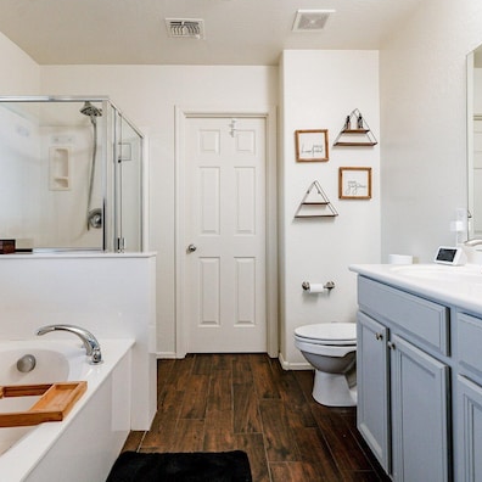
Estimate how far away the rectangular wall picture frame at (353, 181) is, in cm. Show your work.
Opposite edges: (338, 183), (372, 183)
True size ≈ 25.1 cm
Size in the image = 372 − 338 = 34 px
Focal length ≈ 330 px
Depth = focal length × true size / size in the image = 330 × 25.1 / 34 = 243.6 cm
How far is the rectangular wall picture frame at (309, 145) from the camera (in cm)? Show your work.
Opposite edges: (294, 145), (329, 145)
True size ≈ 25.3 cm
Size in the image = 329 − 294 = 35 px
Depth = focal length × true size / size in the image = 330 × 25.3 / 35 = 238.5 cm
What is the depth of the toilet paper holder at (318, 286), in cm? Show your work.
Opposite edges: (301, 287), (335, 287)
True size ≈ 24.5 cm
Size in the image = 335 − 301 = 34 px
Depth = focal length × true size / size in the image = 330 × 24.5 / 34 = 237.8 cm
